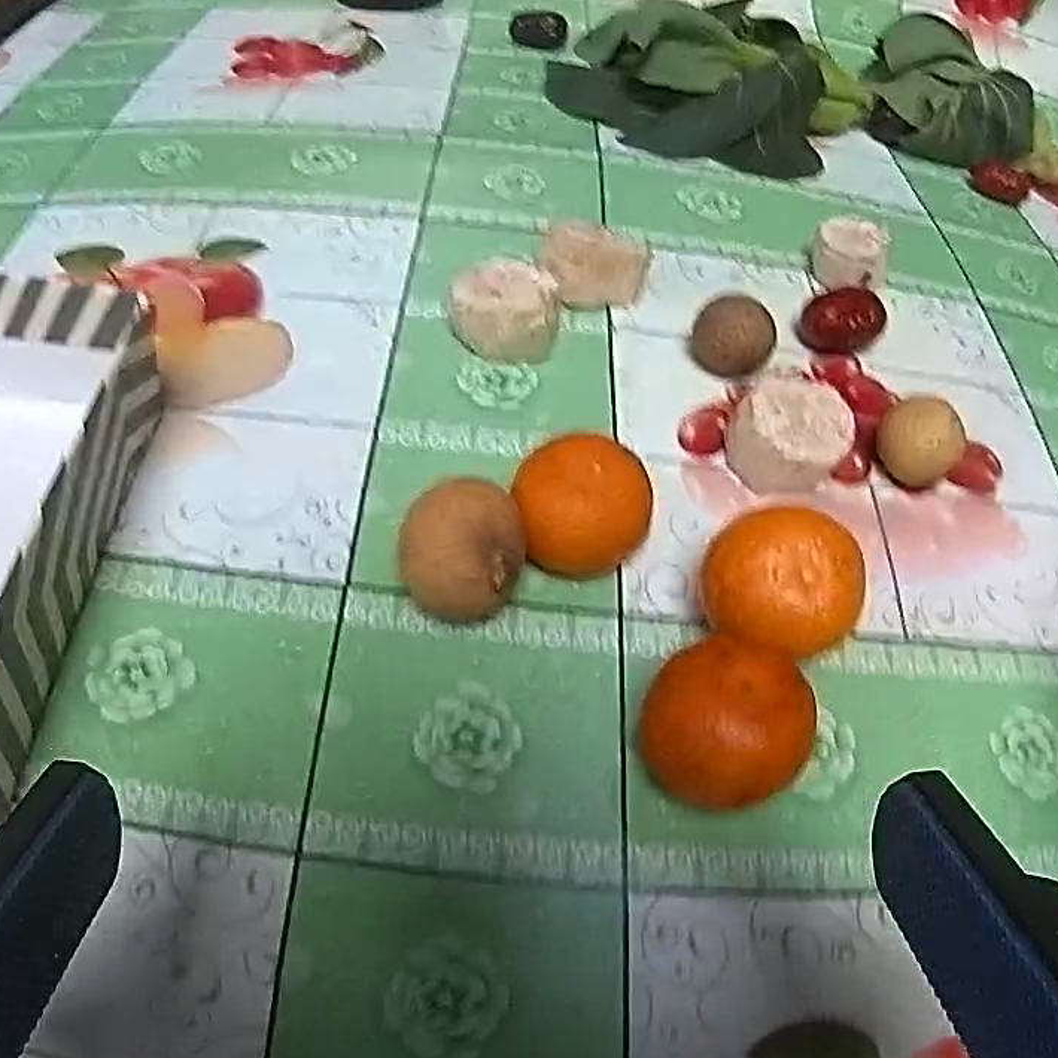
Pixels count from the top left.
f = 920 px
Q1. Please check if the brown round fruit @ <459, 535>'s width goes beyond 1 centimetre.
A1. yes

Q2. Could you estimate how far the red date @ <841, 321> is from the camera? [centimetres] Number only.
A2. 24.3

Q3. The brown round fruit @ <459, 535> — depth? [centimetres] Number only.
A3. 17.3

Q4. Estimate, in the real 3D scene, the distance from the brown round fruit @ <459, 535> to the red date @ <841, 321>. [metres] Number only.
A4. 0.140

